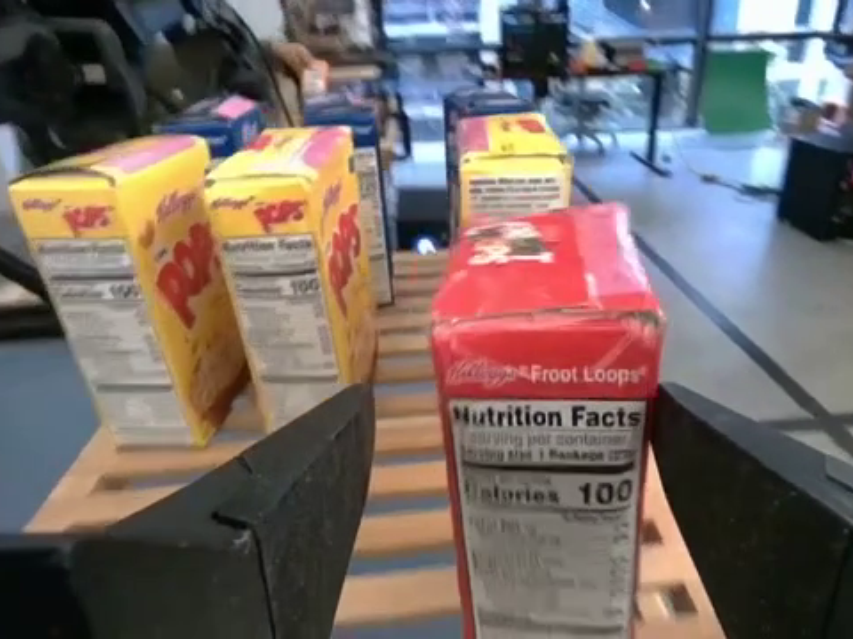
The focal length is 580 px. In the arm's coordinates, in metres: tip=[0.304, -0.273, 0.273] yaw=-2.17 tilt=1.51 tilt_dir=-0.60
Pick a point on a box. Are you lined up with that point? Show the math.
Box: at (546, 418)
Where the gripper would land if it went straight down: (523, 415)
Offset right in the picture: about 0.003 m
Offset up in the picture: about -0.006 m
Picture right, in the arm's axes = (cos(yaw), sin(yaw)) = (cos(-2.17), sin(-2.17)) = (-0.564, -0.826)
Picture up, in the arm's axes = (-sin(yaw), cos(yaw)) = (0.826, -0.564)
Move = offset right * picture right + offset up * picture up = 0.003 * (-0.564, -0.826) + (-0.006) * (0.826, -0.564) = (-0.007, 0.001) m
New position = tip + move = (0.304, -0.273) + (-0.007, 0.001) = (0.297, -0.272) m
Length of the move = sqrt((-0.007)^2 + 0.001^2) = 0.007 m
Lined up (within 0.02 m)? 0.007 < 0.02, so yes
